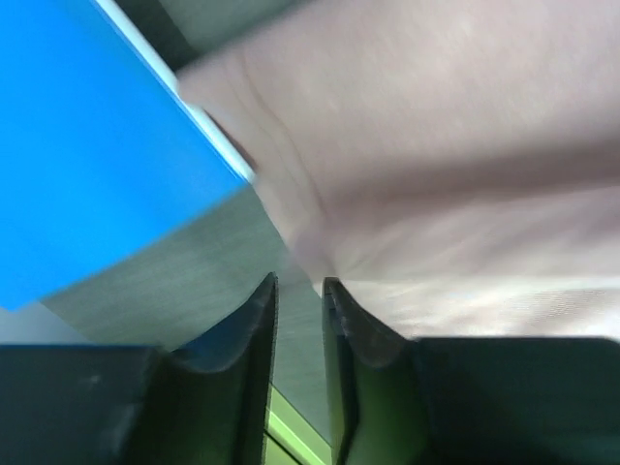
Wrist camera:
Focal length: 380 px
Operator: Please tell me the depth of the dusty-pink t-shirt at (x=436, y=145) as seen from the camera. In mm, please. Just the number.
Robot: 138
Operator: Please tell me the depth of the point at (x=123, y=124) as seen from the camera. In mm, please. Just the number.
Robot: 137
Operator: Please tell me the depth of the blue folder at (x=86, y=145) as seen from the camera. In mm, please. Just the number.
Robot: 145
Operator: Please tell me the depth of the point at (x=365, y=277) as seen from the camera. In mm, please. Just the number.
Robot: 176
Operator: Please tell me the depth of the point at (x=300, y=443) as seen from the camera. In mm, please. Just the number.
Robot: 278
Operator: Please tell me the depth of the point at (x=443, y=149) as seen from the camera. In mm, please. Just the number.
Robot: 138
